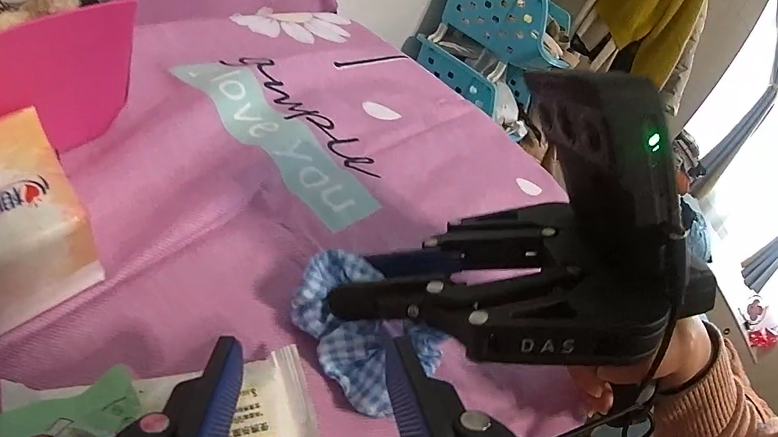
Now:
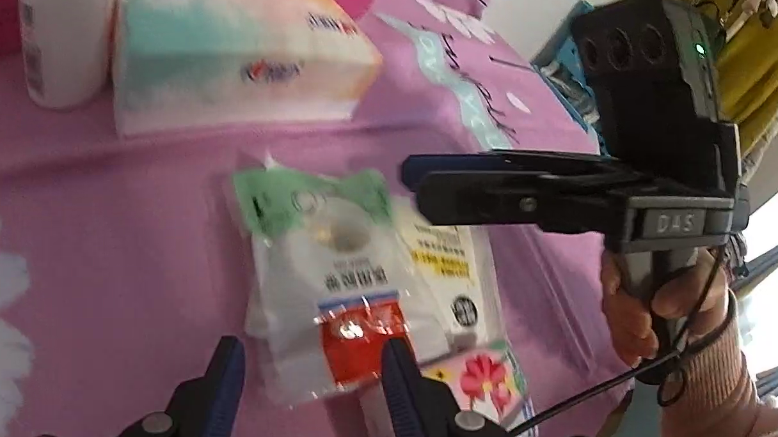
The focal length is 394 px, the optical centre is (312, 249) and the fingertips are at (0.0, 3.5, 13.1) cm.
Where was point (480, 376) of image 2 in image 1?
out of view
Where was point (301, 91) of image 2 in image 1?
[15, 294]
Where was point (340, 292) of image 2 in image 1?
out of view
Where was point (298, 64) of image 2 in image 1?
out of view
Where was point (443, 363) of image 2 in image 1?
out of view
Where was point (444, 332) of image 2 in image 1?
out of view
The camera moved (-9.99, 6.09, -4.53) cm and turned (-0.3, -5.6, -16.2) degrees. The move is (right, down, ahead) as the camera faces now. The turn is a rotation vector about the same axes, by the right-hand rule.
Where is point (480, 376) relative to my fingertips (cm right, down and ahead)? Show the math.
Same point in image 1: out of view, so can't triangulate
Depth by eye ≈ 14.1 cm
Right of the camera ≈ 6.7 cm
Down from the camera ≈ 5.1 cm
From the fingertips = (right, down, depth) − fingertips = (6.7, 5.1, 14.1) − (0.0, 3.5, 13.1) = (6.7, 1.6, 1.0) cm
If I closed now, would that point be between the fingertips? no
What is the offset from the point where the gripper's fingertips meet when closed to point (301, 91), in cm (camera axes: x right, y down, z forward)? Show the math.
Same point in image 1: (15, 294)
Lens distortion: too large to triangulate
Depth by eye ≈ 17.6 cm
Right of the camera ≈ -0.5 cm
Down from the camera ≈ -7.5 cm
From the fingertips = (right, down, depth) − fingertips = (-0.5, -7.5, 17.6) − (0.0, 3.5, 13.1) = (-0.5, -11.0, 4.5) cm
If I closed now, would that point be between the fingertips? no
